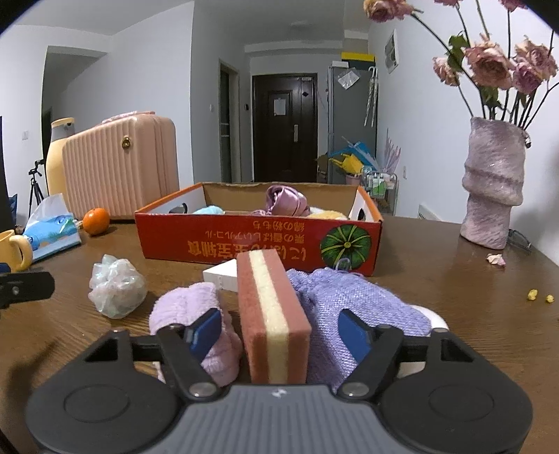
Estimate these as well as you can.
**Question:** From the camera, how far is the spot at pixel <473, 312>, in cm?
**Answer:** 22.6 centimeters.

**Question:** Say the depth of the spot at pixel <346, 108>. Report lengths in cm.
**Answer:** Maybe 253.3 centimeters.

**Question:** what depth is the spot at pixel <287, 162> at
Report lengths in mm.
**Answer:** The spot at pixel <287, 162> sits about 4656 millimeters away.

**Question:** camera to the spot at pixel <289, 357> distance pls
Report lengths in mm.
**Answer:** The depth is 117 millimeters.

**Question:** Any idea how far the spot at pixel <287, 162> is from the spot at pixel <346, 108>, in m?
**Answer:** Around 2.208 meters.

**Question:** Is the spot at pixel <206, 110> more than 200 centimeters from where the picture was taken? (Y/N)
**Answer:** Y

